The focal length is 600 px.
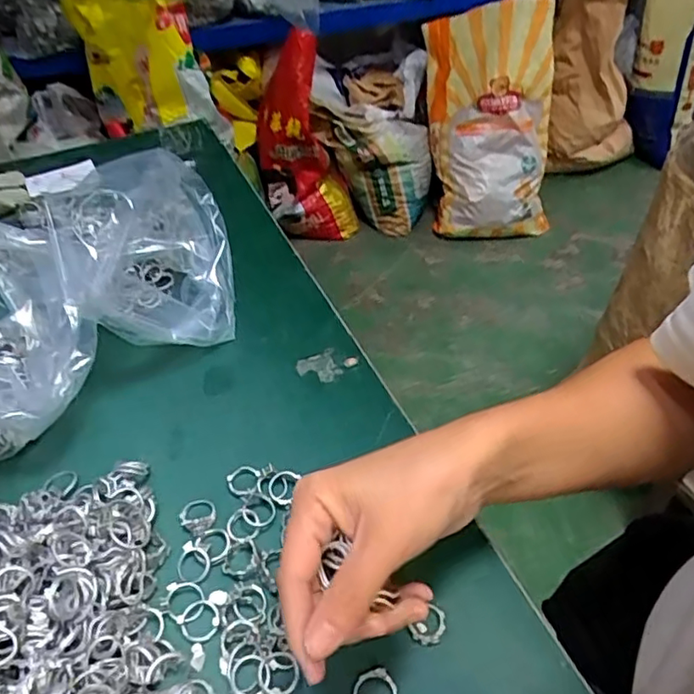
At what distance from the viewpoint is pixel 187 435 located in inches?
16.72

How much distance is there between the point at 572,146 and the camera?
79.25 inches

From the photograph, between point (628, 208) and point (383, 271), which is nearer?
point (383, 271)

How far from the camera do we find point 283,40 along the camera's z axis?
160.6 centimetres

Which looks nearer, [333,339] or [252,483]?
[252,483]

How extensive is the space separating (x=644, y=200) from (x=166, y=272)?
1.921 meters

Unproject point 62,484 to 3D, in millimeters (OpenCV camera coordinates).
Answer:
(-184, 89, 389)

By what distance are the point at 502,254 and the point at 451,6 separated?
2.525ft

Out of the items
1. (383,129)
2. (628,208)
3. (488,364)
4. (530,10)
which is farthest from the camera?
(628,208)

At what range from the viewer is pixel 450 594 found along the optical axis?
330mm

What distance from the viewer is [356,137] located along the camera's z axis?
1774mm

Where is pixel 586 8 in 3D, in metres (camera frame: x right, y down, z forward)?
(0.679, -0.960, 1.704)

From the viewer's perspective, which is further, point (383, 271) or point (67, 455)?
point (383, 271)

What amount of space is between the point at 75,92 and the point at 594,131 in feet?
5.234

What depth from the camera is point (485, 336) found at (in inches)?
60.98

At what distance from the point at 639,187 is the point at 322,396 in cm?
196.6

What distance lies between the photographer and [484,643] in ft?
1.040

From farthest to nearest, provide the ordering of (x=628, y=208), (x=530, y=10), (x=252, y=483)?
(x=628, y=208), (x=530, y=10), (x=252, y=483)

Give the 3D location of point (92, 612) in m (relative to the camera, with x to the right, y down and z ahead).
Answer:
(-0.125, 0.131, 0.296)

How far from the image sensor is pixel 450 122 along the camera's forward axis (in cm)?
173.7

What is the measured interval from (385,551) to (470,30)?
1758mm

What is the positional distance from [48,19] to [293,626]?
1545mm

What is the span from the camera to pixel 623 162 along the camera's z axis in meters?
2.138
